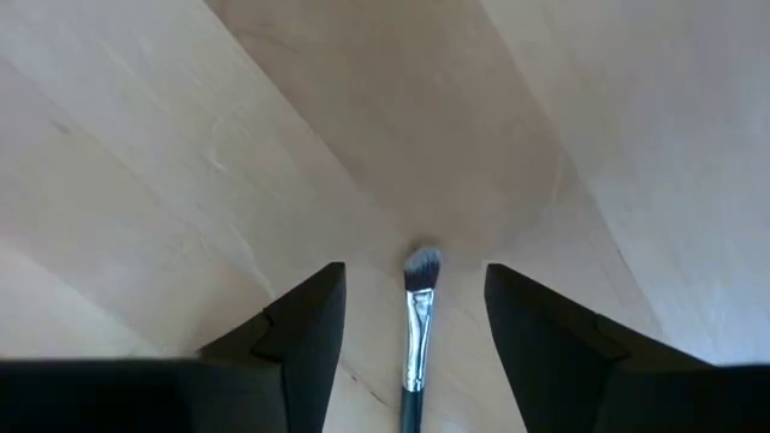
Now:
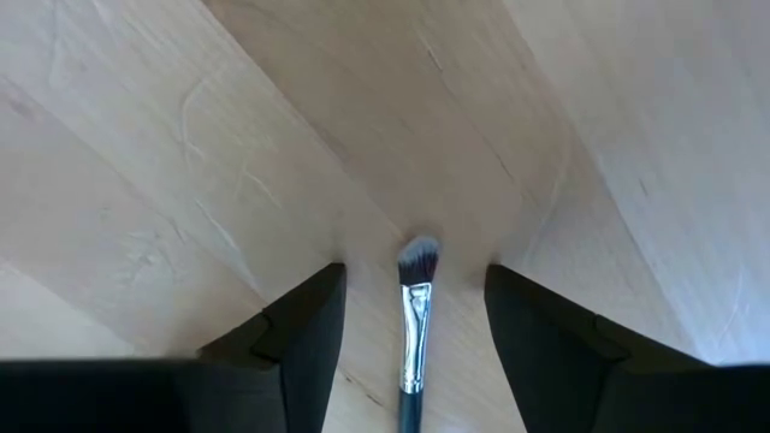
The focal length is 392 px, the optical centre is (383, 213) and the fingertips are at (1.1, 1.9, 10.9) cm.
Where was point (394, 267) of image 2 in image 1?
[399, 274]
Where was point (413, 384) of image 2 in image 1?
[415, 382]
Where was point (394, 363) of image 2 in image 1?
[396, 361]
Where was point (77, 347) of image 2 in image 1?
[91, 342]
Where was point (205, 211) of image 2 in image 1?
[226, 220]
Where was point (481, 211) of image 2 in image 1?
[480, 223]
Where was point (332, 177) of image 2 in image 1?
[344, 191]
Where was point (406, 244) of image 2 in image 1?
[411, 254]
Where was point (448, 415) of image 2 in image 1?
[448, 412]
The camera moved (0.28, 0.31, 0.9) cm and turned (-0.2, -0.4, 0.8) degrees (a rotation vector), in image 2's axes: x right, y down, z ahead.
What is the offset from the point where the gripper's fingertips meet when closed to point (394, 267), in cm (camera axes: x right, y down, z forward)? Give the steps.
Match in image 1: (399, 274)
Lens distortion: small
With the camera's turn undone = (399, 274) rotated by (0.2, 0.4, -0.8) degrees = (403, 272)
Shift in x = 403 − 394 = 9 px, too small to triangulate
Depth by eye ≈ 10.8 cm
Right of the camera = (x − centre x) × depth / focal length = (394 − 383) × 10.8 / 392 = 0.3 cm
Down from the camera = (y − centre y) × depth / focal length = (267 − 213) × 10.8 / 392 = 1.5 cm
From the fingertips = (right, down, depth) − fingertips = (0.3, 1.5, 10.8) − (1.1, 1.9, 10.9) = (-0.8, -0.4, -0.1) cm
Between the fingers? yes
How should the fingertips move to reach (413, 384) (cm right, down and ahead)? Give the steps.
Match in image 1: (415, 382)
Lens distortion: small
With the camera's turn undone = (415, 382) rotated by (0.2, 0.4, -0.8) degrees = (420, 380)
Shift in x = 420 − 413 = 7 px, too small to triangulate
Depth by eye ≈ 12.5 cm
Right of the camera = (x − centre x) × depth / focal length = (413 − 383) × 12.5 / 392 = 1.0 cm
Down from the camera = (y − centre y) × depth / focal length = (384 − 213) × 12.5 / 392 = 5.5 cm
From the fingertips = (right, down, depth) − fingertips = (1.0, 5.5, 12.5) − (1.1, 1.9, 10.9) = (-0.1, 3.6, 1.6) cm
Between the fingers? no
